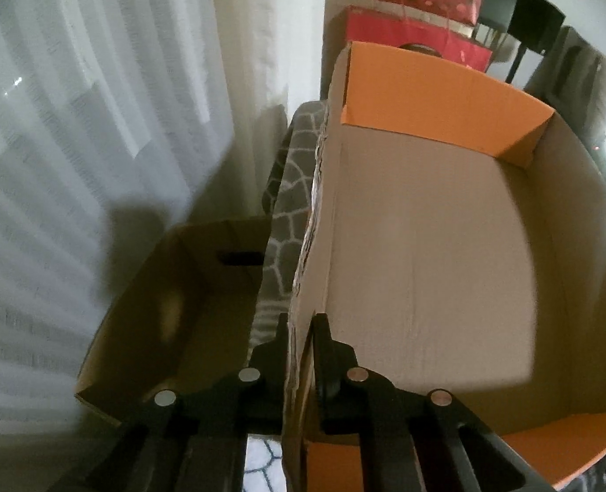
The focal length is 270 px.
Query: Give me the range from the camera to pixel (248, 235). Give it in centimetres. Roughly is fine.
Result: 37 centimetres.
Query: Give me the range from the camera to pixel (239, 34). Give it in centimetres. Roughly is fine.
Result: 20 centimetres.
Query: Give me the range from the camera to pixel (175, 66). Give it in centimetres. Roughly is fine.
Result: 20 centimetres.
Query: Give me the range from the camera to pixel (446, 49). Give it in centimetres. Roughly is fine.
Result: 40 centimetres.
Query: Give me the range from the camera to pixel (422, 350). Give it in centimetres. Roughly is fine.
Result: 15 centimetres.
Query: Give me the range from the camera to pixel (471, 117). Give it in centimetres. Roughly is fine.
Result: 21 centimetres.
